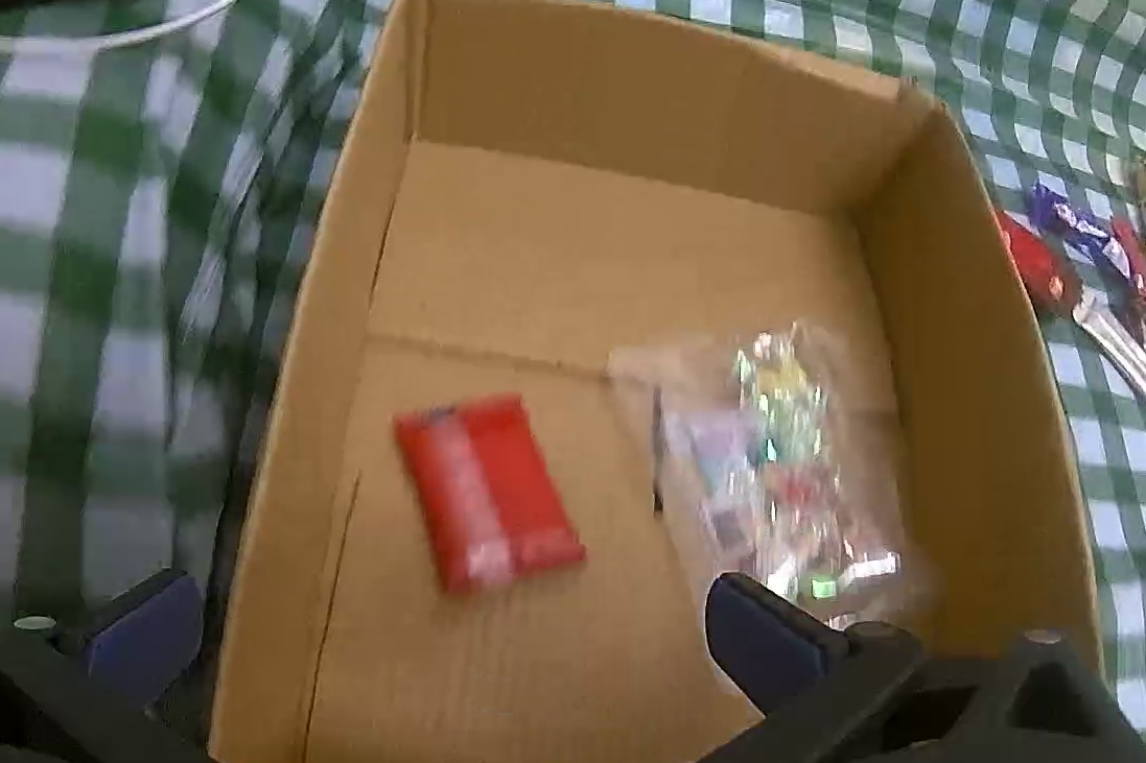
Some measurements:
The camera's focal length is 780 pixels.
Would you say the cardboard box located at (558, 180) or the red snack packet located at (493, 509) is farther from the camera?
the cardboard box
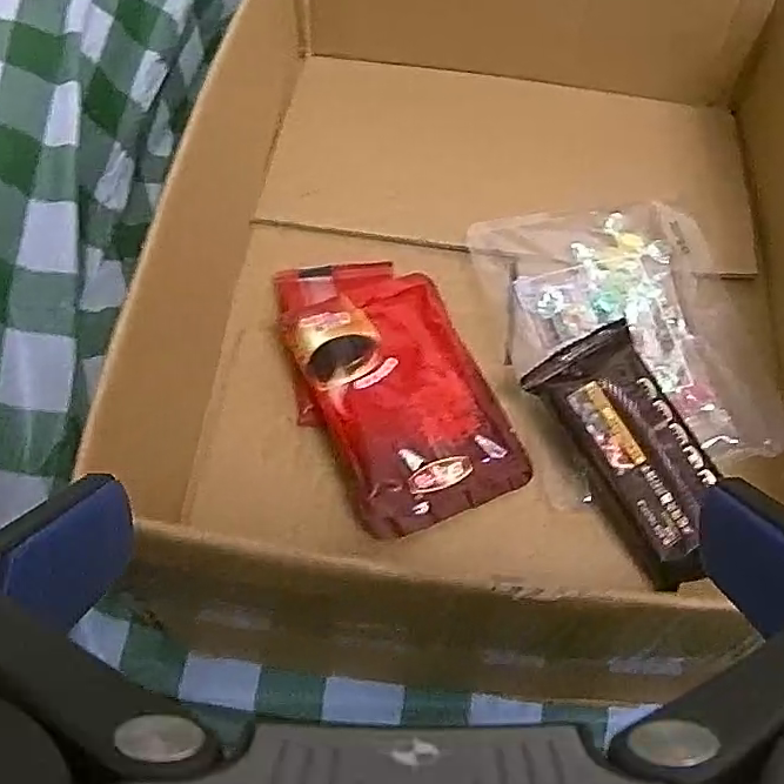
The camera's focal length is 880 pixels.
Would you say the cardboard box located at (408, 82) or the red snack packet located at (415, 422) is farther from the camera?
the cardboard box
